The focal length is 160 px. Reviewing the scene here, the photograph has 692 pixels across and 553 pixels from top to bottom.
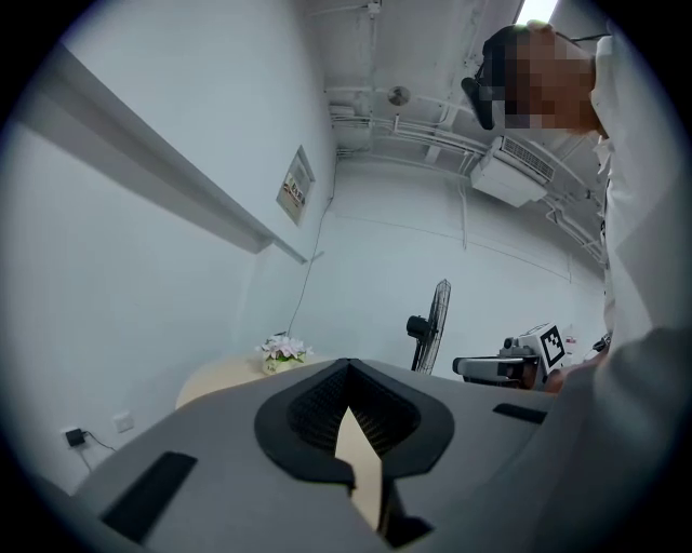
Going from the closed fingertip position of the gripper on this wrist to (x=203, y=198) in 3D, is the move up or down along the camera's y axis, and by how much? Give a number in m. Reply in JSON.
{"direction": "up", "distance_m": 0.444}

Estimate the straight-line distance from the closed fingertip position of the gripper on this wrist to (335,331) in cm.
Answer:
178.1

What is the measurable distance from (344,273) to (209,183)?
5.000 feet

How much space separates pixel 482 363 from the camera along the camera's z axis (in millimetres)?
173

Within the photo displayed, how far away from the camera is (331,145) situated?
5.561 ft

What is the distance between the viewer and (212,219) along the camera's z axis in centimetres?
70.8

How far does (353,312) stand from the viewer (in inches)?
71.29

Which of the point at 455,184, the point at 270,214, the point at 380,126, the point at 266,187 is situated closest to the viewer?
the point at 266,187

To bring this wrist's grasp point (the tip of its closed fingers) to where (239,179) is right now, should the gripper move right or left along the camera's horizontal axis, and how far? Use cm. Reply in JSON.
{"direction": "left", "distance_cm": 52.5}

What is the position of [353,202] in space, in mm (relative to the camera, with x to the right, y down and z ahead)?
(101, -966, 2017)

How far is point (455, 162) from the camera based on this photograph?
1843 mm

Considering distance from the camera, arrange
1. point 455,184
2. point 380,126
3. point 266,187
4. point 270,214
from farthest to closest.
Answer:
point 455,184, point 380,126, point 270,214, point 266,187

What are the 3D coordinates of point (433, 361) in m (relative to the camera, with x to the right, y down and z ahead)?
(0.684, 0.663, 1.104)

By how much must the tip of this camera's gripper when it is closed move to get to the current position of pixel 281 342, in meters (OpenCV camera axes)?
(-0.266, 0.217, 0.503)

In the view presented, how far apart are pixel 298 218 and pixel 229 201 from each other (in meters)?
0.833

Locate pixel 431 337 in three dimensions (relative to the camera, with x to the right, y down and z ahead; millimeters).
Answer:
(648, 458, 1099)

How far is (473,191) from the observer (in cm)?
187.5

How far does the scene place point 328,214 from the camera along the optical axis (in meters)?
2.015

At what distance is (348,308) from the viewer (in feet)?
5.975

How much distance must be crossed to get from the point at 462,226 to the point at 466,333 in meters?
1.358

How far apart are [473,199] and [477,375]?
266.9 centimetres

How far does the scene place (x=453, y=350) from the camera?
1.622m

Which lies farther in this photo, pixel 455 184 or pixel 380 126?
pixel 455 184

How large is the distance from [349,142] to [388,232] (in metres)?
1.352

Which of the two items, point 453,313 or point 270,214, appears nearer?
point 270,214

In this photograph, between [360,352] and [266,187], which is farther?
[360,352]

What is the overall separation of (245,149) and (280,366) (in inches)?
40.86
